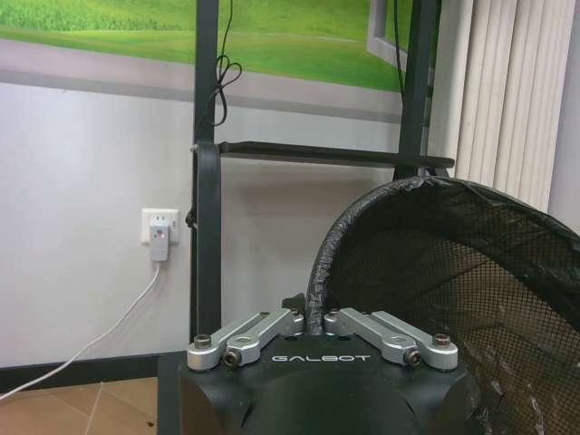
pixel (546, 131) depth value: 98 centimeters.
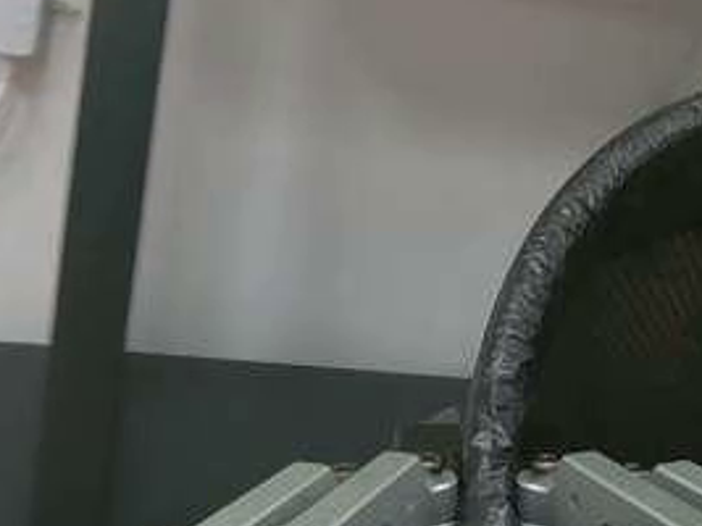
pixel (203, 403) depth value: 81 centimeters.
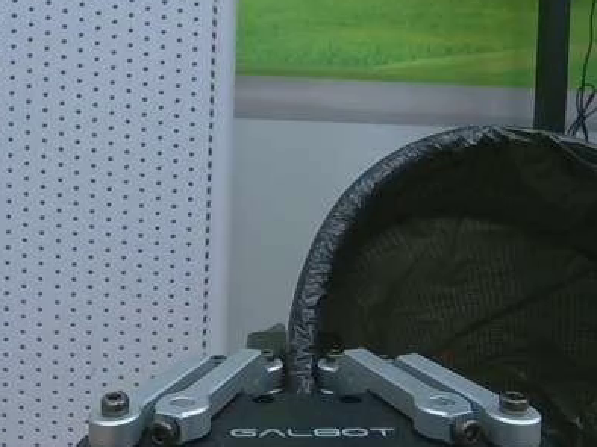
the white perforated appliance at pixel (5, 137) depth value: 59 centimeters.
